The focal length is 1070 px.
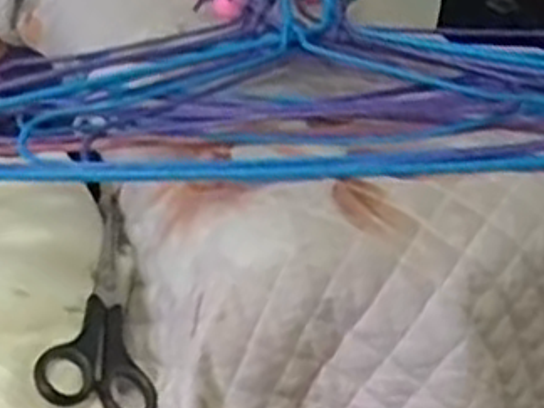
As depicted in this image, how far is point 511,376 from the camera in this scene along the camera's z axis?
0.554m

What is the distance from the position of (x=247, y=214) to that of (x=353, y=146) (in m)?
0.073

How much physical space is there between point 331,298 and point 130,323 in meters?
0.177

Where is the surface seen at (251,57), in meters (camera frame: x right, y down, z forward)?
(-0.012, -0.085, 0.626)

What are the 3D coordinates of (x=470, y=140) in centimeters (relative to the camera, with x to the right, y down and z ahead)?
(10.7, -3.4, 57.3)

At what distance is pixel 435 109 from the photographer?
23.16 inches

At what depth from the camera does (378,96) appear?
1.981ft

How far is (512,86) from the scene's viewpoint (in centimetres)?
59.2

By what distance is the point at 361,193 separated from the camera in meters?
0.526

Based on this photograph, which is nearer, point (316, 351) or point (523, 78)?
point (316, 351)

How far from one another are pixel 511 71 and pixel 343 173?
0.129 metres

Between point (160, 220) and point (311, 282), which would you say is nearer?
point (311, 282)

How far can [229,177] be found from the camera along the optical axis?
1.789ft

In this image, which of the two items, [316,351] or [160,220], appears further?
[160,220]

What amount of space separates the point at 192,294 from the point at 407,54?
0.199 meters

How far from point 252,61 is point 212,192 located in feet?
0.343

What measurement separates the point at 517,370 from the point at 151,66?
0.268 m

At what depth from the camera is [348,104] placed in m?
0.603

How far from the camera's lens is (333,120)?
1.963 ft

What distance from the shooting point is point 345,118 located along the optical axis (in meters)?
0.598

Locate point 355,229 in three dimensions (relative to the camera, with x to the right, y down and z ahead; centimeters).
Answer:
(4.0, 1.2, 51.2)
